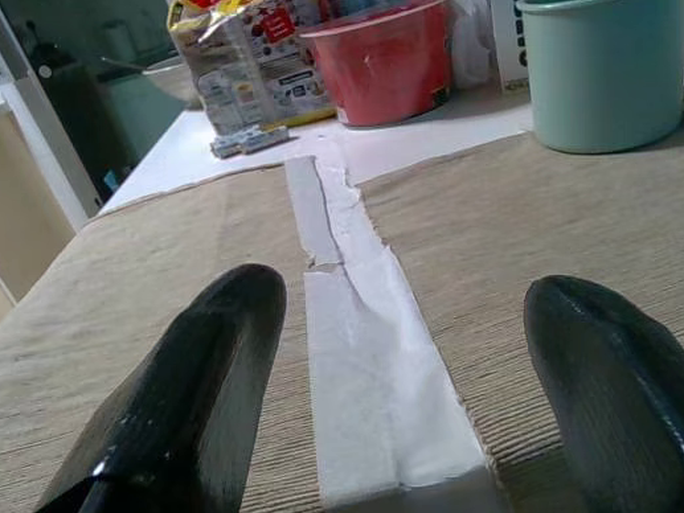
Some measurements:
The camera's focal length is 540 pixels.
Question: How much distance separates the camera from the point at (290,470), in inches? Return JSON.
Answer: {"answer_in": 5.9}

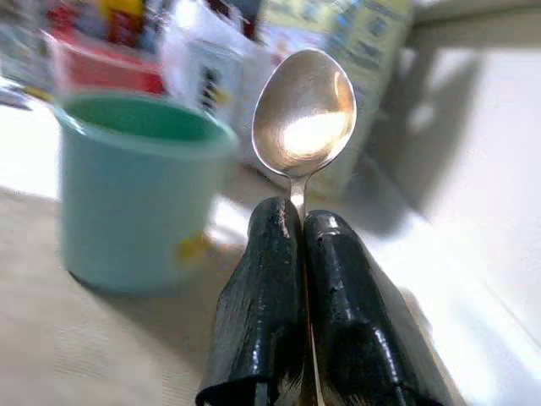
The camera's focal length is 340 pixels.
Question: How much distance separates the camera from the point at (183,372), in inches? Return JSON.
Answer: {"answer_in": 5.1}

